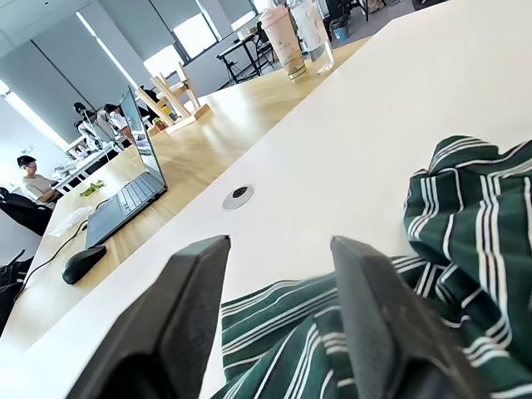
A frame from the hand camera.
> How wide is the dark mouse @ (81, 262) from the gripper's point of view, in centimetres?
Approximately 4.4 centimetres.
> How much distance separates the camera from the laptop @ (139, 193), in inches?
About 26.5 inches from the camera.
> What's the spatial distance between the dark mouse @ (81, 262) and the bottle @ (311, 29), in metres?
approx 0.724 metres
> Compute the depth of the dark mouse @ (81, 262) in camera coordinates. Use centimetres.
It's about 50.2 centimetres away.
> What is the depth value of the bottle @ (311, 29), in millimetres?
603 millimetres from the camera.
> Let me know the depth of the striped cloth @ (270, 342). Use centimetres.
19.3 centimetres or so.
